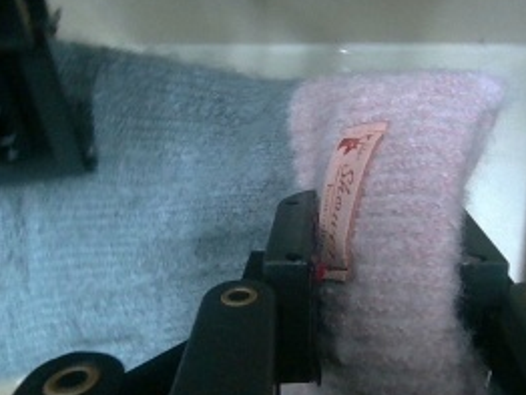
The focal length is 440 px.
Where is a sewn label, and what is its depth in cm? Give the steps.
Position in the image: (362, 137)
Edge pixels: (324, 278), (363, 124)
Size in the image = √((363 - 324)² + (278 - 124)²) = 159 px
Physical size ≈ 3.6 cm
Distance from the camera = focal length · physical size / size in the image = 440 · 3.6 / 159 = 10.0 cm
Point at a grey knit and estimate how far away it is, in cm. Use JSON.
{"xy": [57, 267], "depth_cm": 11.4}
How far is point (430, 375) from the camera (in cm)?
7.7
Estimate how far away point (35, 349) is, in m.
0.11
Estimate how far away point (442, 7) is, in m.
0.14
